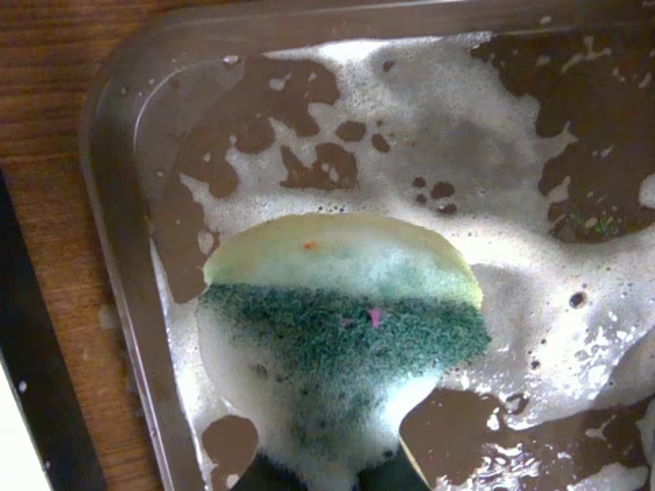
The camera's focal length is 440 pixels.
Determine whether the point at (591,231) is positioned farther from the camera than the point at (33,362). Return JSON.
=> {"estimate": true}
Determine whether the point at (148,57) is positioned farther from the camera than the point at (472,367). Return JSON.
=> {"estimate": false}
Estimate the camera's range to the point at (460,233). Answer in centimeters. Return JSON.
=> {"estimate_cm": 18.9}
